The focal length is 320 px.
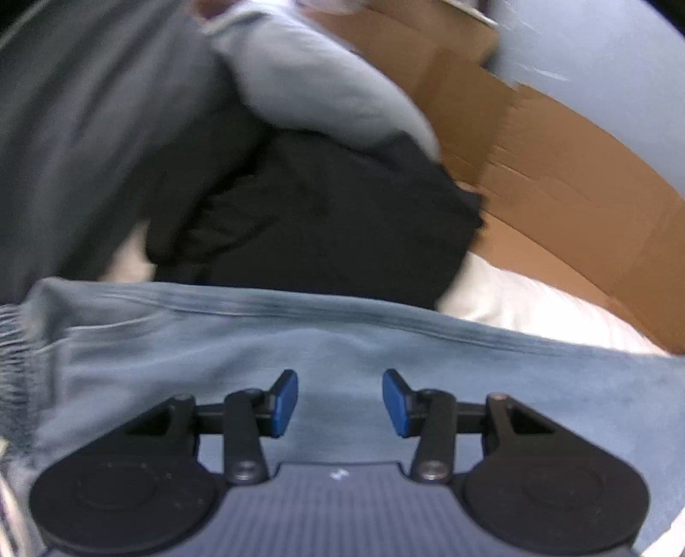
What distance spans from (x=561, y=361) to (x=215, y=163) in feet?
1.40

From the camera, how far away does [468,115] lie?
0.41 meters

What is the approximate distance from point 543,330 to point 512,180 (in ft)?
0.81

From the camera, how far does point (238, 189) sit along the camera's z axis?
28.3 cm

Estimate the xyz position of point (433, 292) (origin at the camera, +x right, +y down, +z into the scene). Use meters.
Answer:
(0.085, -0.005, 0.300)

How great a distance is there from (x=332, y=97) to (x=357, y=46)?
9.66 inches

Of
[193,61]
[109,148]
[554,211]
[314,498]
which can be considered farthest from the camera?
[554,211]

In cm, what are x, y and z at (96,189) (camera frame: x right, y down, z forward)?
(-21.5, -9.3, 20.0)

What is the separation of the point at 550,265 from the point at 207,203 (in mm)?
525

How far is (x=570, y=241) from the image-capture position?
16.73 inches

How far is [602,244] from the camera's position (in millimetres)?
388

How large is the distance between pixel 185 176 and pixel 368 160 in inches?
7.06

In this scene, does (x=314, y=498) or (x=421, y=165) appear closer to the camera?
(x=314, y=498)

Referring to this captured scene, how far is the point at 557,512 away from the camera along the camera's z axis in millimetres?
39

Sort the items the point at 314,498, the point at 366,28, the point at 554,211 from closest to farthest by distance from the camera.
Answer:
the point at 314,498, the point at 366,28, the point at 554,211

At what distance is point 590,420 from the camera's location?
26.8 cm

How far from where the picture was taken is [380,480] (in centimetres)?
5.7

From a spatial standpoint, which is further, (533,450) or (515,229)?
(515,229)

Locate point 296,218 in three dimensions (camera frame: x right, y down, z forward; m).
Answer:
(-0.043, -0.070, 0.274)

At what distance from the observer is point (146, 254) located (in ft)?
0.89

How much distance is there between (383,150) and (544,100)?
0.29 meters

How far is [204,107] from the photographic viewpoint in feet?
0.83

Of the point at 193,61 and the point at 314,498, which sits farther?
the point at 193,61
